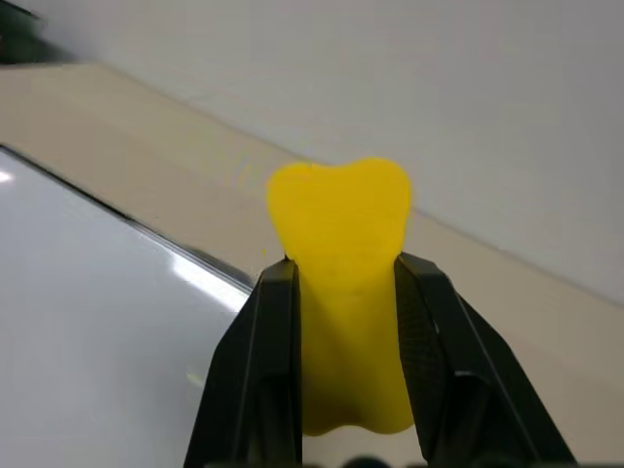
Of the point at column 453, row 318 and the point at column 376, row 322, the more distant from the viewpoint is the point at column 376, row 322.
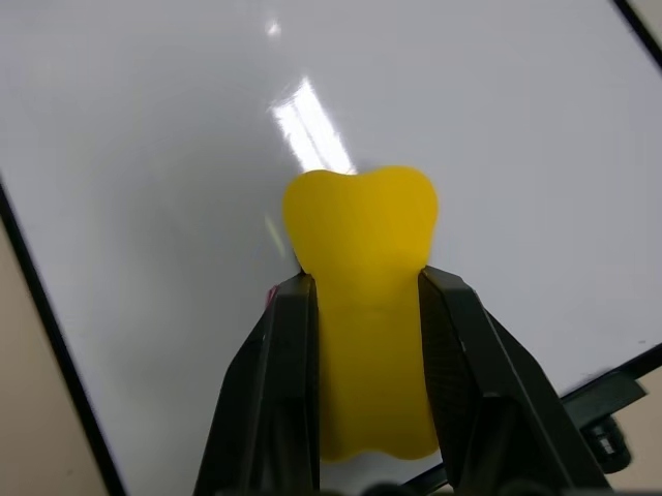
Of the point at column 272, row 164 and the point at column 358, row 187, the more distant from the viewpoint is the point at column 272, row 164.
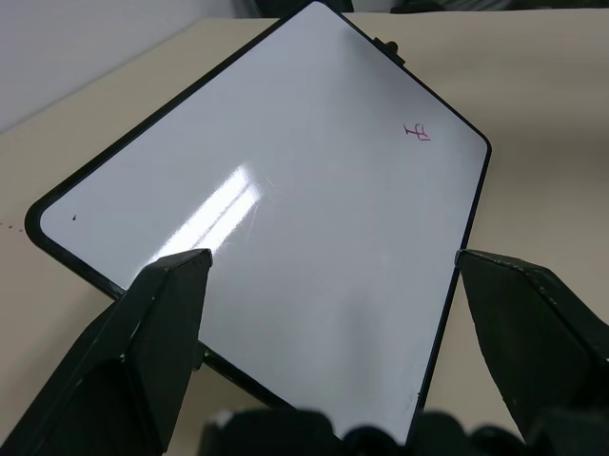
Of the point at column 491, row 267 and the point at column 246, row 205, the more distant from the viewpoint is the point at column 246, row 205.
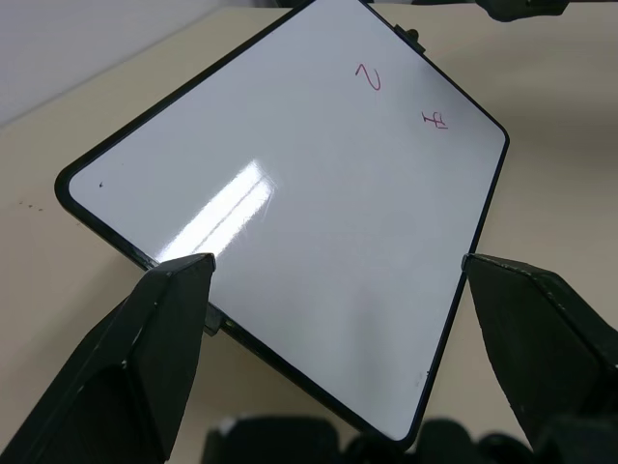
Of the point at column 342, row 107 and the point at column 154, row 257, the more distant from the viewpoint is the point at column 342, row 107.
